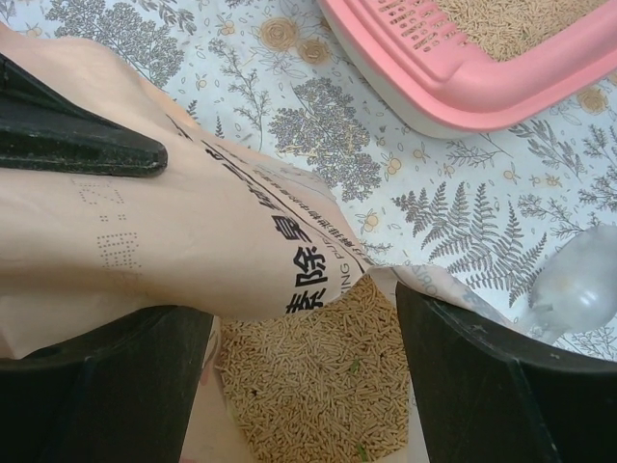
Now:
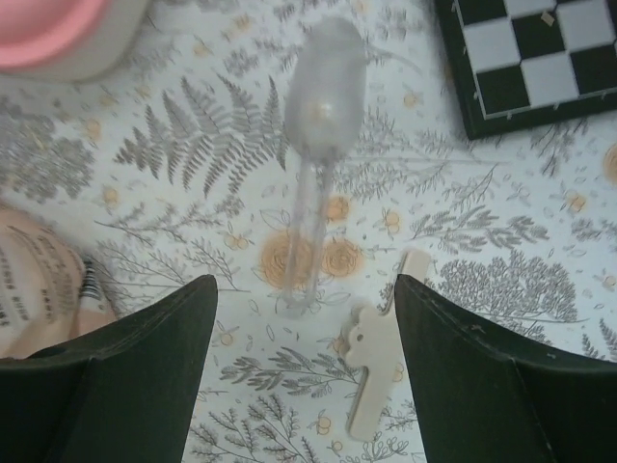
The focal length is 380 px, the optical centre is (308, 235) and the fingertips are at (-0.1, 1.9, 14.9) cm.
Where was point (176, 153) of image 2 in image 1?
[440, 231]
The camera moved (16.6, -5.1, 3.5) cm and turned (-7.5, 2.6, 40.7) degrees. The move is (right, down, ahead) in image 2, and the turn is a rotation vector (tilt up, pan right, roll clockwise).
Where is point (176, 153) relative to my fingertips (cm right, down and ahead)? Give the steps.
Same point in image 1: (440, 231)
Lens distortion: small
Without the rotation = (440, 231) rotated by (7.5, -2.6, -40.7) degrees = (373, 105)
Disparity in x = 373 - 176 = 197 px
Pixels from centre = 373 - 308 = 65 px
Depth = (focal length * move right - pixels from centre * move ahead) / disparity = (380 * 16.6 - 65 * 3.5) / 197 = (6308 - 227.5) / 197 = 6080.5 / 197 = 30.9 cm
Right of the camera = (x - centre x) * depth / focal length = (176 - 308) * 30.9 / 380 = -10.7 cm
Down from the camera = (y - centre y) * depth / focal length = (153 - 235) * 30.9 / 380 = -6.7 cm
Offset = (right, down, depth) - fingertips = (-10.7, -6.7, 30.9) - (-0.1, 1.9, 14.9) = (-10.6, -8.6, 16.0) cm
Between the fingers? no
